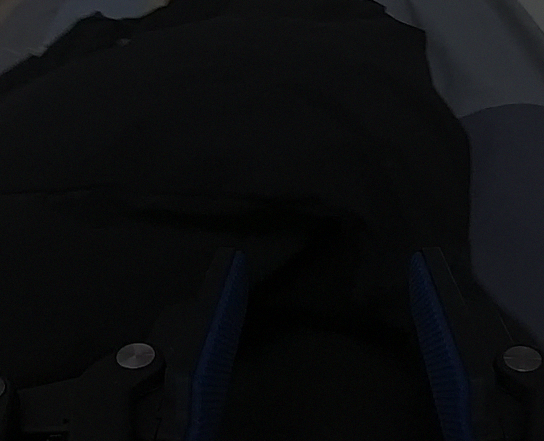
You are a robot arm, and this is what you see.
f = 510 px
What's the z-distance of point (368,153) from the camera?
16.1 centimetres
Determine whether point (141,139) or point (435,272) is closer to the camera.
Point (435,272)
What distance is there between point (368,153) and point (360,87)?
3.3 centimetres
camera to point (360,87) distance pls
18.0 centimetres
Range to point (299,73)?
18.0 centimetres
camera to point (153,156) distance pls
16.1 centimetres
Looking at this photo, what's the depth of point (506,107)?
26.6 centimetres
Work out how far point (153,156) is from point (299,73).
6.2 centimetres
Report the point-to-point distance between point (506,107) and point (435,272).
20.5 centimetres
